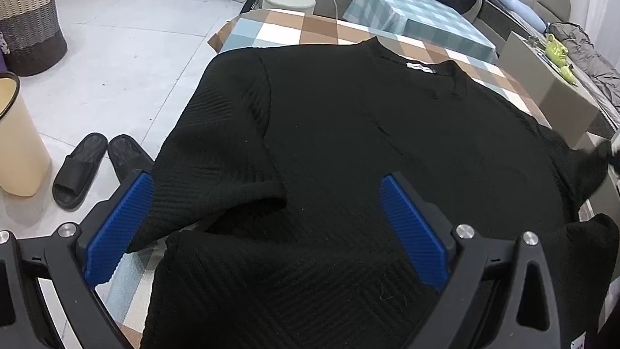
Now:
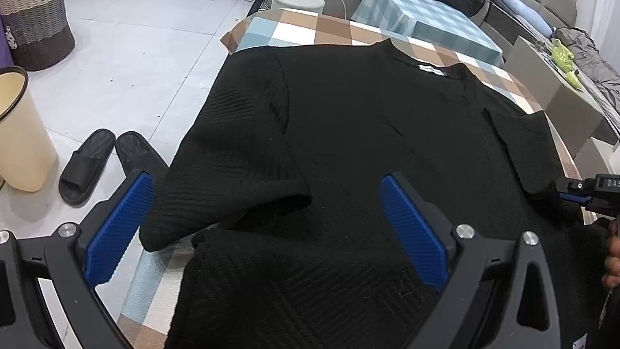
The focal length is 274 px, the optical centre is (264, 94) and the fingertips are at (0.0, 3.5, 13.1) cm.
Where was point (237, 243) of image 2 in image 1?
[208, 245]
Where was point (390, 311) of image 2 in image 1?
[373, 313]
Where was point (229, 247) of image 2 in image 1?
[199, 249]
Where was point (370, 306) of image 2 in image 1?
[351, 309]
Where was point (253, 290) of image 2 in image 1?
[227, 291]
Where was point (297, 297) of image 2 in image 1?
[273, 299]
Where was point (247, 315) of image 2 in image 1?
[222, 316]
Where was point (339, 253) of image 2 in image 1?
[317, 255]
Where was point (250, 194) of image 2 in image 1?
[226, 196]
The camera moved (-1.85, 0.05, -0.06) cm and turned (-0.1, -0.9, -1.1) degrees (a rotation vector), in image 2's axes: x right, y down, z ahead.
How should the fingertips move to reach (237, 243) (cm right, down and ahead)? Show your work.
Same point in image 1: (208, 245)
Lens distortion: too large to triangulate
Depth by eye ≈ 17.7 cm
Right of the camera ≈ -2.0 cm
Down from the camera ≈ 10.8 cm
From the fingertips = (right, down, depth) - fingertips = (-2.0, 10.8, 17.7) - (0.0, 3.5, 13.1) = (-2.0, 7.3, 4.6) cm
Is that point where the fingertips would close? no
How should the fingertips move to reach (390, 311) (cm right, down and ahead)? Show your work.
Same point in image 1: (373, 313)
Lens distortion: too large to triangulate
Depth by eye ≈ 16.1 cm
Right of the camera ≈ 11.0 cm
Down from the camera ≈ 18.8 cm
From the fingertips = (right, down, depth) - fingertips = (11.0, 18.8, 16.1) - (0.0, 3.5, 13.1) = (11.0, 15.3, 3.0) cm
Is that point where the fingertips would close? no
